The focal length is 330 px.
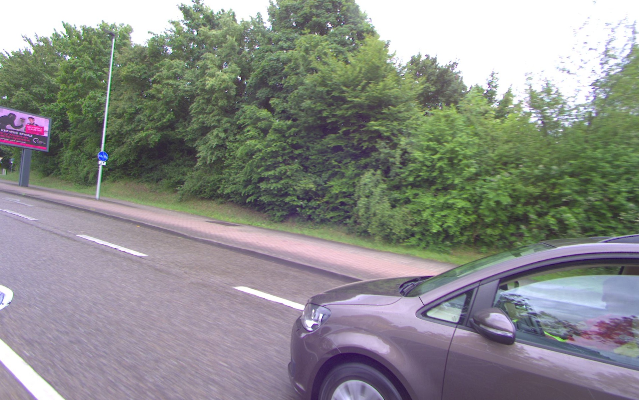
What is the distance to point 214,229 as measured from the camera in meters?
13.5

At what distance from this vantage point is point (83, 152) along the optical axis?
32181 millimetres

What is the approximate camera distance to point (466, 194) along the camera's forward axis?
13040 millimetres

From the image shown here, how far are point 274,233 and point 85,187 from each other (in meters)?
26.1

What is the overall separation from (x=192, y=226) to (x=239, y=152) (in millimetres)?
5976

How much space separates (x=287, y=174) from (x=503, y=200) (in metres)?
9.77

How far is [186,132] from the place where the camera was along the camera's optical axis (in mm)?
22649

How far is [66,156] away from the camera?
3155cm

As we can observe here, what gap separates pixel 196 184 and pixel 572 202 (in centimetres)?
2031

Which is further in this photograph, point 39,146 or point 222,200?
point 39,146

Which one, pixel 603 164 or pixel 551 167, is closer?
pixel 603 164

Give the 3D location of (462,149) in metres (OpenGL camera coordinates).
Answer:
(5.74, 2.33, -13.32)

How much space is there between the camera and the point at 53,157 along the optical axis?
3619cm

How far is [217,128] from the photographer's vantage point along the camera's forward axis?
21.5 m

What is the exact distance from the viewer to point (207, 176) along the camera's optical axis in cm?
2235

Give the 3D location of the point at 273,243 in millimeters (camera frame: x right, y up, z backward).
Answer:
(-1692, -1163, -11589)

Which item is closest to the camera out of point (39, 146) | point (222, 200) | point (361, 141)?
point (361, 141)

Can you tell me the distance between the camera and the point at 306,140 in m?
17.4

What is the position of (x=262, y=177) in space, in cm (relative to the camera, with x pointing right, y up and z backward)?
(-320, 166, -1791)

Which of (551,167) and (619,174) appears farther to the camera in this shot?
(551,167)

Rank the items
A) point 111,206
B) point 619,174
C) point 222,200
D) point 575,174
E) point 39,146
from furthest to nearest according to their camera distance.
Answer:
point 39,146 → point 222,200 → point 111,206 → point 575,174 → point 619,174

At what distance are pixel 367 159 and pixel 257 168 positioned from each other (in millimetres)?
6041

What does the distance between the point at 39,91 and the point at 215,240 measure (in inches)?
1393
